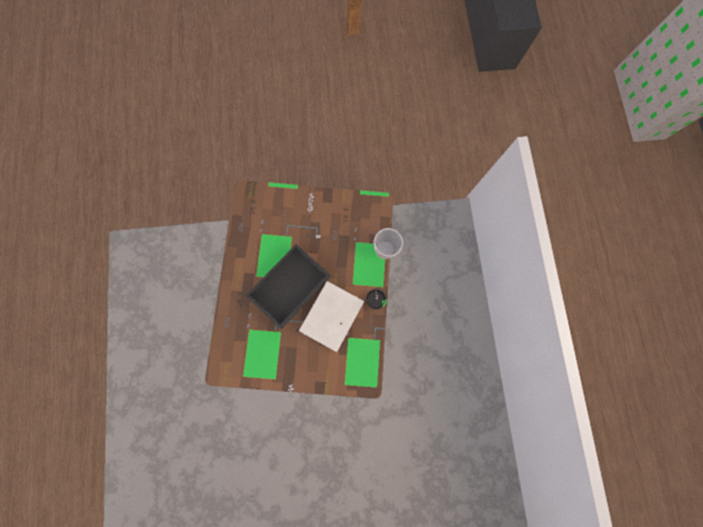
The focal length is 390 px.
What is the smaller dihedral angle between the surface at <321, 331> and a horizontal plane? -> about 0°
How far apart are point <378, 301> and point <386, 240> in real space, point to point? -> about 0.16m
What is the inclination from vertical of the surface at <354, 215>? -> about 90°
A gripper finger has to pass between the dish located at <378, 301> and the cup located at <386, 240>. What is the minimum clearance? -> about 0.08m
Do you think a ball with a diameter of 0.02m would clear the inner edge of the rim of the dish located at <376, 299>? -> yep
